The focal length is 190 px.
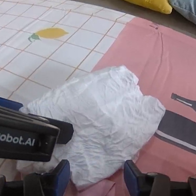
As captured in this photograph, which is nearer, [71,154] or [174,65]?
[71,154]

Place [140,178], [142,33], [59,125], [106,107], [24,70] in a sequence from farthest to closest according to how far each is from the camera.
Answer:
[142,33] → [24,70] → [106,107] → [59,125] → [140,178]

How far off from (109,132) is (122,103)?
0.111 feet

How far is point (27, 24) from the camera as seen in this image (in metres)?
0.346

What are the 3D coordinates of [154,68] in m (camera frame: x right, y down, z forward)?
(0.081, -0.043, 0.277)

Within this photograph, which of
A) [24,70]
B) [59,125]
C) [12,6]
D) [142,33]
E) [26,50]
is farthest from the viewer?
[12,6]

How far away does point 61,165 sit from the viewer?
11.6cm

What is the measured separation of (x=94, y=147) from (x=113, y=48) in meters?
0.182

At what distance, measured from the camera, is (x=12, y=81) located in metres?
0.245

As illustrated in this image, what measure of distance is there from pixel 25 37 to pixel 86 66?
0.436 feet

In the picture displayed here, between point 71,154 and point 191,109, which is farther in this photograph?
point 191,109

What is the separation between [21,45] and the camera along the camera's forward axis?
298mm

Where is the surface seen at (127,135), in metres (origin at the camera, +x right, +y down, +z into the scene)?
(0.026, 0.033, 0.171)

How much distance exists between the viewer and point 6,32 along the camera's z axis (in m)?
0.327

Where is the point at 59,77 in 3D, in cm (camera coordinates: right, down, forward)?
(-5.0, -2.7, 25.4)

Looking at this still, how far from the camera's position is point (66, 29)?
0.332 m

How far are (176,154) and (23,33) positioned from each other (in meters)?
0.304

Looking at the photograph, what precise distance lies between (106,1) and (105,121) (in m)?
0.366

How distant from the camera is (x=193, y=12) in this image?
0.361m

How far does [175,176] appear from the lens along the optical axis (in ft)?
0.576

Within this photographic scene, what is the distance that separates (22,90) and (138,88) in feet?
0.458

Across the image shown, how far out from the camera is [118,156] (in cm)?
16.3

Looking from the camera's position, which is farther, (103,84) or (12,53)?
(12,53)
